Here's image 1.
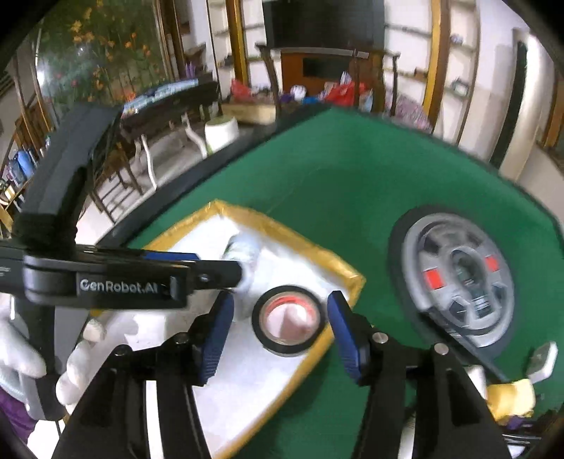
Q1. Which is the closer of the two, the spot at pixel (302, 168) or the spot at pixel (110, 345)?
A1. The nearer one is the spot at pixel (110, 345).

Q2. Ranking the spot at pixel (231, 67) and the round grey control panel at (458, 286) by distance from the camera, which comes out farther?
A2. Probably the spot at pixel (231, 67).

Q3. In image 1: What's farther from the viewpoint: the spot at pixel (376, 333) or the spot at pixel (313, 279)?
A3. The spot at pixel (313, 279) is further.

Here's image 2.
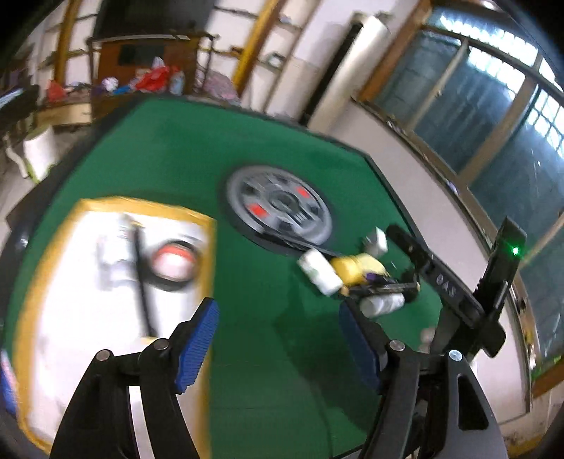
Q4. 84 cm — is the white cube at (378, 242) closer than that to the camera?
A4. Yep.

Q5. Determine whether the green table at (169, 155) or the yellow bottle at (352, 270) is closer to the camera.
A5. The yellow bottle.

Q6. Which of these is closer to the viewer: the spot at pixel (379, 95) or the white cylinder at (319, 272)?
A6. Pretty sure it's the white cylinder at (319, 272).

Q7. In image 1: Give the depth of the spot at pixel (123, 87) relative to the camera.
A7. Roughly 165.3 cm from the viewpoint.

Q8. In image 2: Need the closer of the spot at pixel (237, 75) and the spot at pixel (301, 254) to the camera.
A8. The spot at pixel (301, 254) is nearer.

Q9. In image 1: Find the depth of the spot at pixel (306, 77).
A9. Roughly 184.5 cm.

